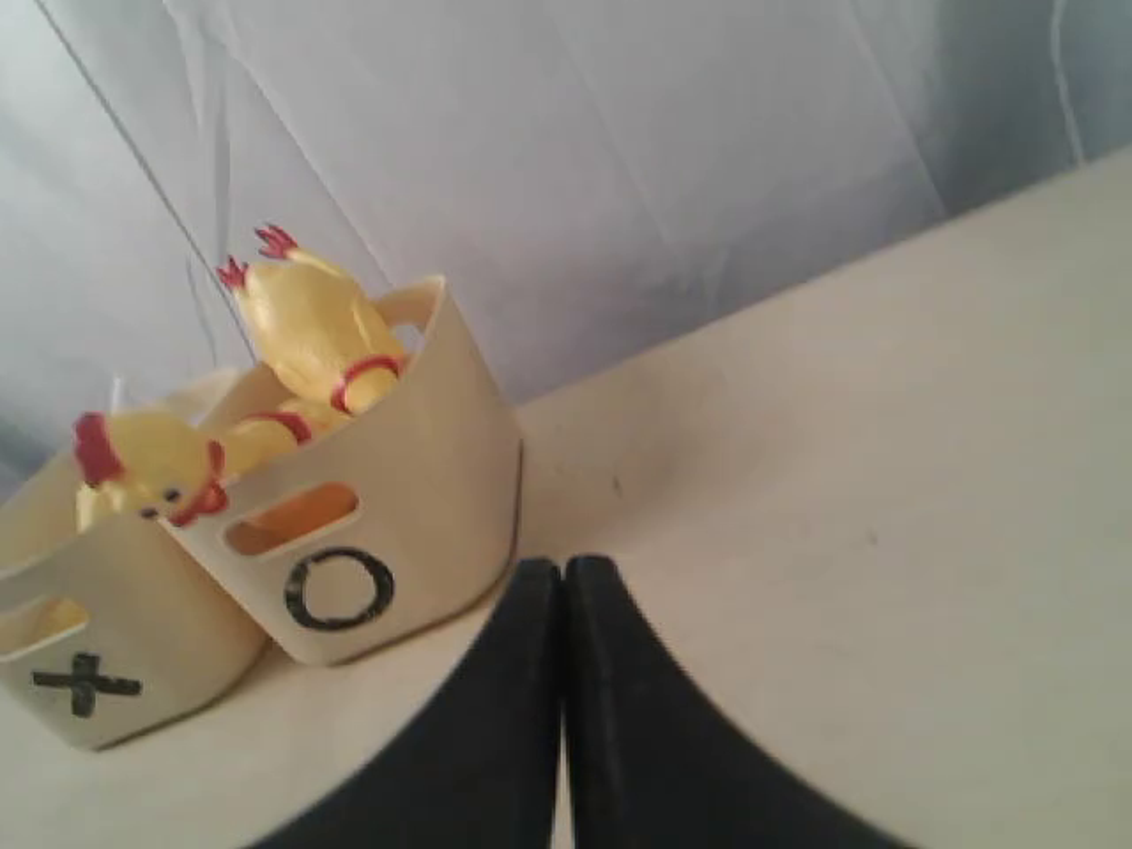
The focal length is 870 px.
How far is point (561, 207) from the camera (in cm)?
77.7
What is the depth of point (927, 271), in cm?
60.0
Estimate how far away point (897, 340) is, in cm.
54.3
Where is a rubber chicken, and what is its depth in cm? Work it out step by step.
Location: (321, 335)
Opposite edges: (262, 358), (357, 284)
Apparent size = sqrt((357 - 262)^2 + (358 - 284)^2) = 120 px
True size ≈ 8.4 cm
Depth = focal length * true size / apparent size = 870 * 8.4 / 120 = 60.9 cm
